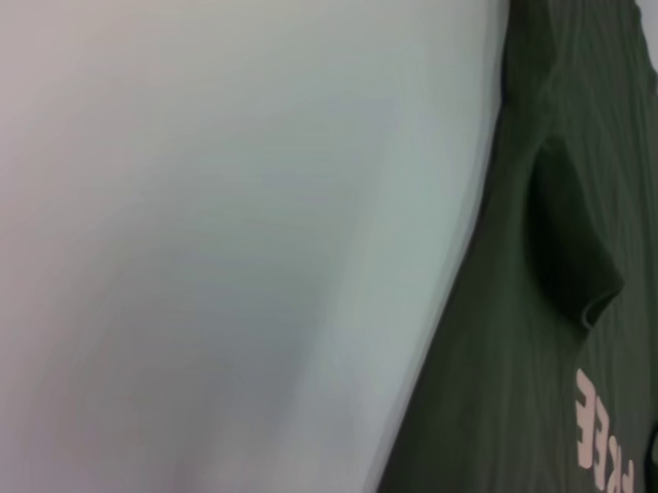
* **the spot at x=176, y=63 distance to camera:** 14.7 cm
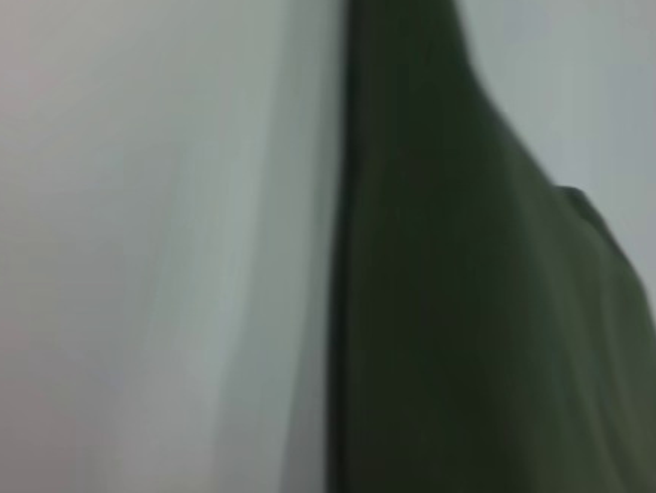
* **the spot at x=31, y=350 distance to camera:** 14.8 cm
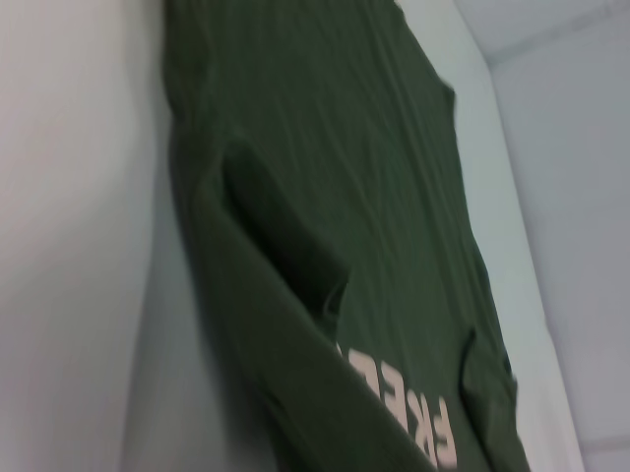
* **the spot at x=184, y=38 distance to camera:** 27.9 cm
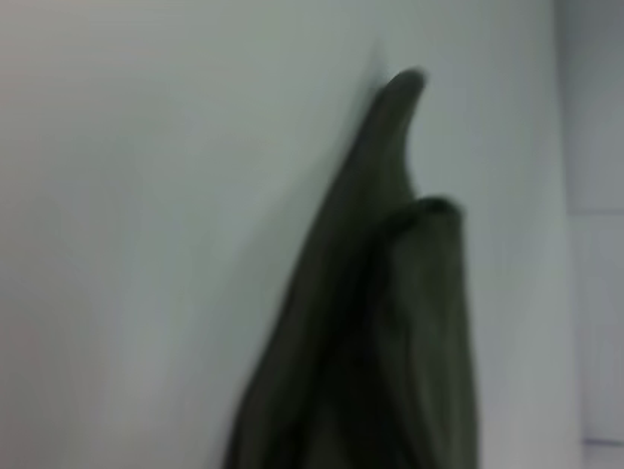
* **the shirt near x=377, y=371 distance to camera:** 26.4 cm
